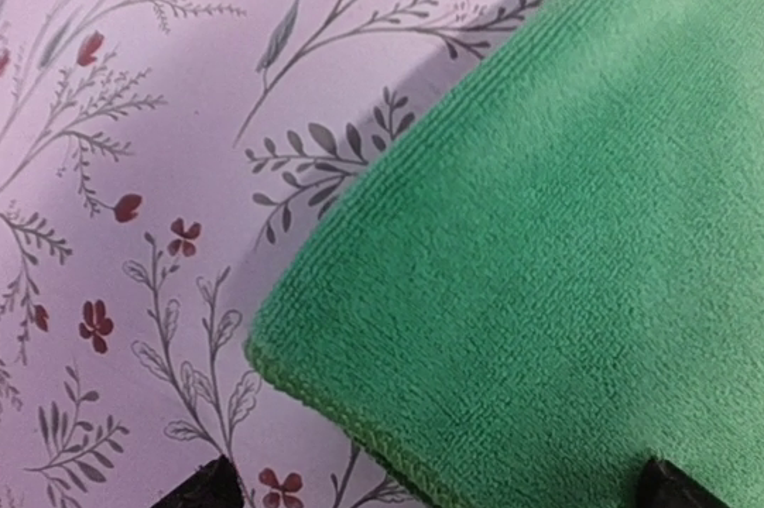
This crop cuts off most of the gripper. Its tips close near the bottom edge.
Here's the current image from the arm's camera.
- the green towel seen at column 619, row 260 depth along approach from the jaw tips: 1.1 in.
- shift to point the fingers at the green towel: Right by 1.6 in and up by 1.6 in.
